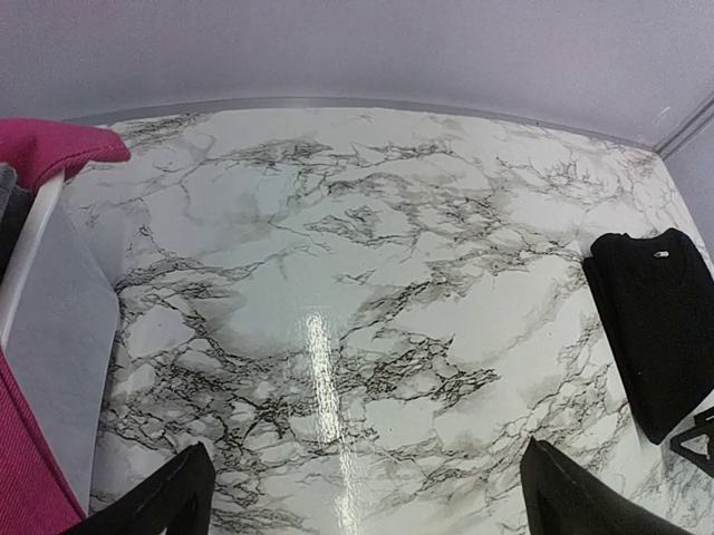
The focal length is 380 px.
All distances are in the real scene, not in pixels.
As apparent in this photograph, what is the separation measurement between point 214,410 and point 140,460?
74mm

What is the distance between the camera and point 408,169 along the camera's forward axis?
38.7cm

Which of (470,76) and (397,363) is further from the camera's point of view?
(470,76)

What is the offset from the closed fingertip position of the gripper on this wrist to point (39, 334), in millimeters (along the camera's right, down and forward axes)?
(-149, -26, 33)

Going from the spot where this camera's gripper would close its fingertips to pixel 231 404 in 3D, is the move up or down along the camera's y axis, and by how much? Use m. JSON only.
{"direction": "down", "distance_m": 0.044}

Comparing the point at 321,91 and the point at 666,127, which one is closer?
the point at 321,91

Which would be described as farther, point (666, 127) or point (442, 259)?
point (666, 127)

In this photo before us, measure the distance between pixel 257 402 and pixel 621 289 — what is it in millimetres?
400

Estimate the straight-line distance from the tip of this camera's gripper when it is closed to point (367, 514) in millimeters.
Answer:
199

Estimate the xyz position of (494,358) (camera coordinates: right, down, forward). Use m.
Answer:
(0.118, 0.075, 0.320)

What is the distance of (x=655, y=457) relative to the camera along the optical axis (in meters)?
0.311

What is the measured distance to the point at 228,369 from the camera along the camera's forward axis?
0.883 feet

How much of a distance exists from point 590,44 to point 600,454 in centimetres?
49.8

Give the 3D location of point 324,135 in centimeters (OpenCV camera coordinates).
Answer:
(-4.3, -14.9, 38.2)

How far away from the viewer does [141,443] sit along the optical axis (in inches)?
9.06

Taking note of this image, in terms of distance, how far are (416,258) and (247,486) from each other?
0.242 metres

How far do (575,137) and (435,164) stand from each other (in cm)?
28.7

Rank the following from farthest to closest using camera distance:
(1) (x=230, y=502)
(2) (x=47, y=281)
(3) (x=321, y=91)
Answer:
(3) (x=321, y=91), (1) (x=230, y=502), (2) (x=47, y=281)

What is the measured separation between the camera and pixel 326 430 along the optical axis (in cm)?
26.7

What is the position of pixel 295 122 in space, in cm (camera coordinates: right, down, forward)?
(-7.5, -16.6, 38.2)

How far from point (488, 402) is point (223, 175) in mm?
320

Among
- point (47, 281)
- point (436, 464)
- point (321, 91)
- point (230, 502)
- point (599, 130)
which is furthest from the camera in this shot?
point (599, 130)

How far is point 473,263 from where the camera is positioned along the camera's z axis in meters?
0.356

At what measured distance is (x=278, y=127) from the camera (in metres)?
0.374

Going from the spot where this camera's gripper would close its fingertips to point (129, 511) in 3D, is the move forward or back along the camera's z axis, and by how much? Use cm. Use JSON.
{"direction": "back", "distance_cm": 3.6}

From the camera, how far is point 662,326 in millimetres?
352

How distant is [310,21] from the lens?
1.060 feet
